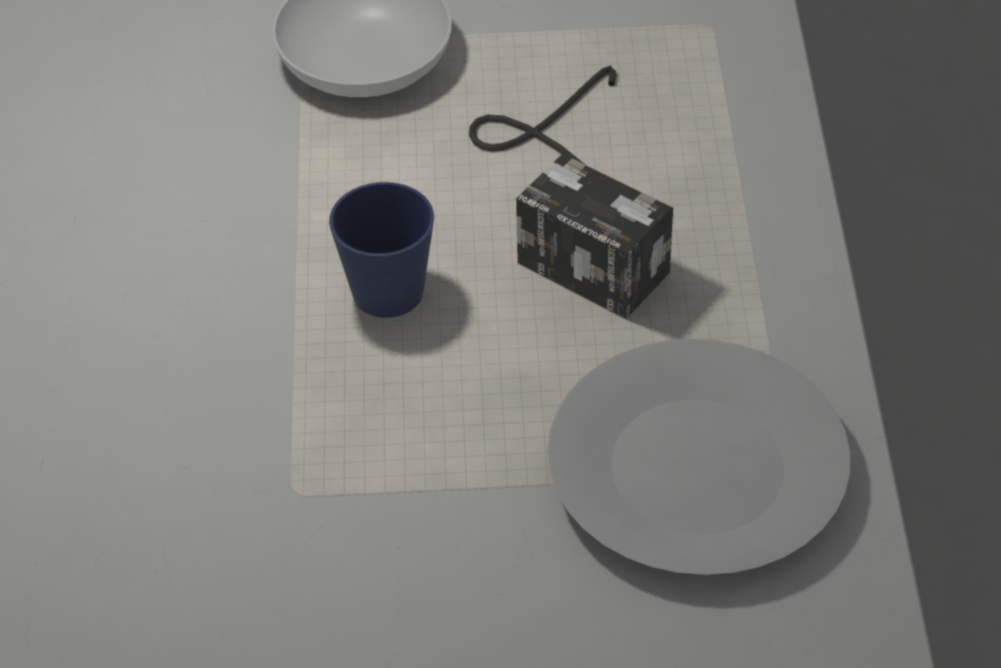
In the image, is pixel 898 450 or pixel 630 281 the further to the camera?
pixel 898 450

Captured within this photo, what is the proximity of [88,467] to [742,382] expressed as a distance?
0.533 meters

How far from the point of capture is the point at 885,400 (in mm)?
2544

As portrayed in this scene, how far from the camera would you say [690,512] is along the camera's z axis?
1.658m

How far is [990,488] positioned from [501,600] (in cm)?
101.3

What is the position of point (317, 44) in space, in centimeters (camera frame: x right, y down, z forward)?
(-17.6, -27.7, 203.9)

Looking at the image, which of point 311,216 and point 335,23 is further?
point 335,23

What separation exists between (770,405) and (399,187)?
36.0cm

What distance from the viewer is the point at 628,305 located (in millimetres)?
1790

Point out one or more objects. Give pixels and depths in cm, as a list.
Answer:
- plate (698, 456): 169.5 cm
- bowl (361, 42): 204.4 cm

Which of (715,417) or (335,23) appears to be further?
(335,23)

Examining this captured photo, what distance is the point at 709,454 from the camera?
1.696 meters

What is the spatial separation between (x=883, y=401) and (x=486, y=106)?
787 mm

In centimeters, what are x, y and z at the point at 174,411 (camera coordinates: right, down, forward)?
(-26.7, 6.3, 174.4)

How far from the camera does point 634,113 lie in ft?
6.475

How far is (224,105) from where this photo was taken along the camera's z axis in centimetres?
199.4

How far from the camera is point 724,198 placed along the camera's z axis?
6.222 ft

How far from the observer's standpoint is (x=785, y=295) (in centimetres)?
181.6
